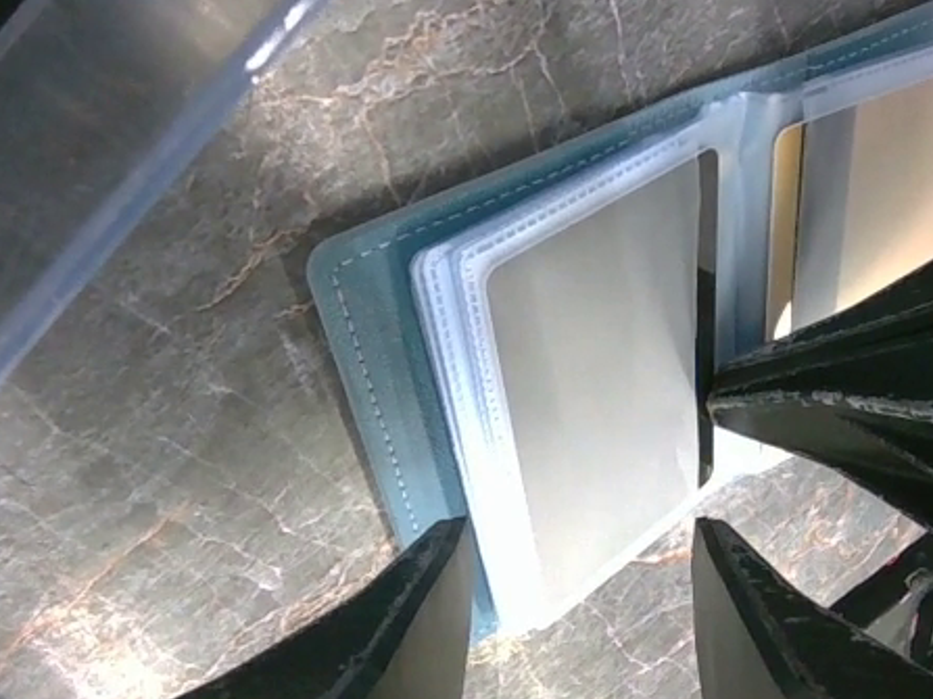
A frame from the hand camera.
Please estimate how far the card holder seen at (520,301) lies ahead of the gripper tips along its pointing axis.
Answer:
About 2.9 cm.
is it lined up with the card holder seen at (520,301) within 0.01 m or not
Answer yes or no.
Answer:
No.
